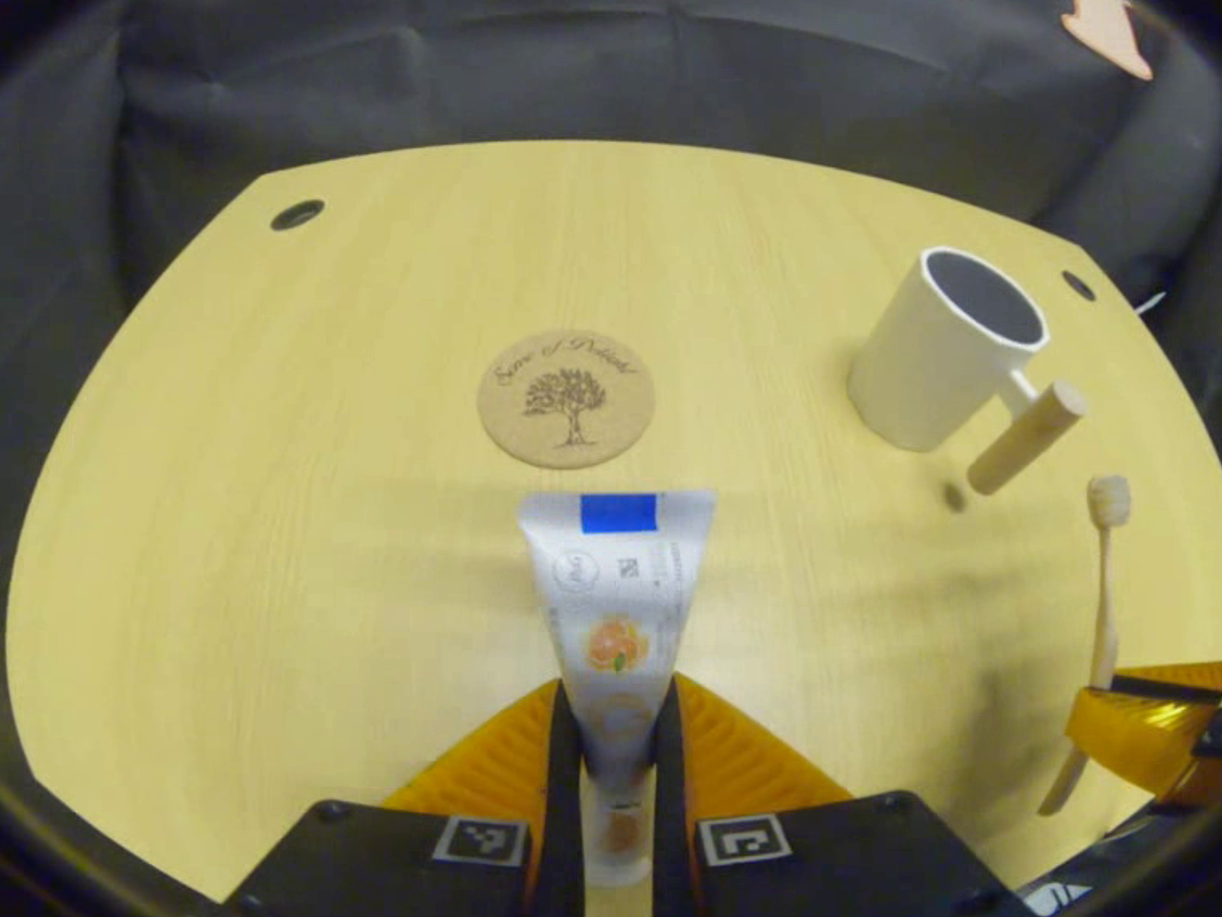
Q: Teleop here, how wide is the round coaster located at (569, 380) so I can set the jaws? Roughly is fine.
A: It's about 98 mm across.
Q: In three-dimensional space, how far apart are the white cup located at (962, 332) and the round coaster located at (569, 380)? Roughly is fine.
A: My estimate is 209 mm.
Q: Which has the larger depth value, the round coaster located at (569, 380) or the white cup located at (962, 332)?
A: The round coaster is more distant.
